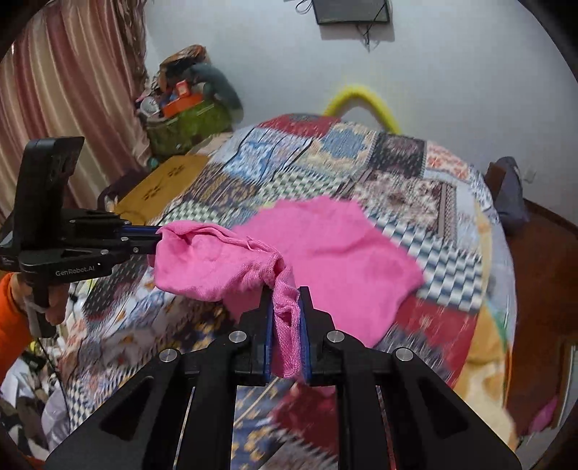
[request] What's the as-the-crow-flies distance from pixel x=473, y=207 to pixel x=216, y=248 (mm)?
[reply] 467 millimetres.
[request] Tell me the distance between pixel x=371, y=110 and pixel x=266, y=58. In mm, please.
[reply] 756 millimetres.
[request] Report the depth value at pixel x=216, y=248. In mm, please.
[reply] 162 millimetres.
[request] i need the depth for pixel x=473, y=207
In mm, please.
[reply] 323 millimetres.
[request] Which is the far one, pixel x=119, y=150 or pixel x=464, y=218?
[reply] Pixel x=119, y=150.
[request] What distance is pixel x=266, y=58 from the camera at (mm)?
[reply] 1104 millimetres.
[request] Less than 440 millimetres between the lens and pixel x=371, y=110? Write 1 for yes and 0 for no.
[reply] 0
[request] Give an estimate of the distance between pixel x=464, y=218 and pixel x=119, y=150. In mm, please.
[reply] 1979 millimetres.
